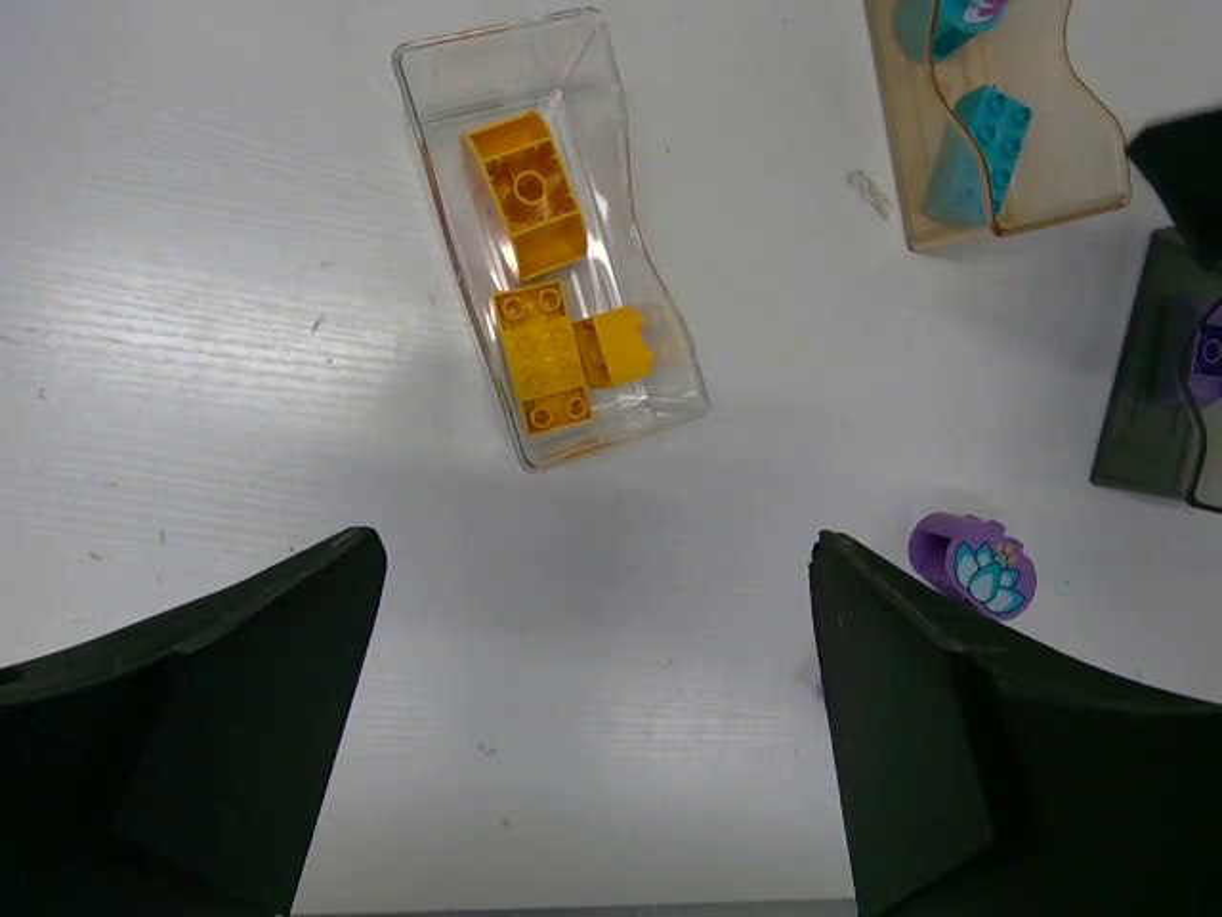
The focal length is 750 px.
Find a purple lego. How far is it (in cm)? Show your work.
Position in the image: (965, 554)
Edge pixels: (915, 528), (1033, 590)
Apparent span = √((1033 − 915)² + (590 − 528)²) = 133 px
True span ≈ 6.8 cm
Distance = focal length × true span / apparent span = 750 × 6.8 / 133 = 38.3 cm
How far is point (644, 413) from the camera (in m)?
0.36
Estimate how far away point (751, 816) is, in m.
0.40
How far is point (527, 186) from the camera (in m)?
0.30
